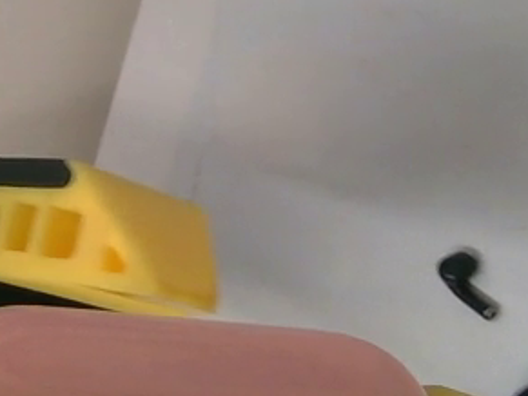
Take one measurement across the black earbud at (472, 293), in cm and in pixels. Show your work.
Physical size ≈ 3.0 cm
Opposite edges: (452, 253), (485, 318)
Size in pixels = √((485 - 452)² + (318 - 253)²) = 73 px
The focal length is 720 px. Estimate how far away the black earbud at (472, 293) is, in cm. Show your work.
Depth = focal length · physical size / size in pixels = 720 · 3.0 / 73 = 29.6 cm
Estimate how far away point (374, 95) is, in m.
0.39
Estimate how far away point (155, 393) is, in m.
0.07
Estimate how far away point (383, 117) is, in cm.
37.5
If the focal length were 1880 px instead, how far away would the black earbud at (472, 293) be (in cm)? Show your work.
Depth = focal length · physical size / size in pixels = 1880 · 3.0 / 73 = 77.3 cm
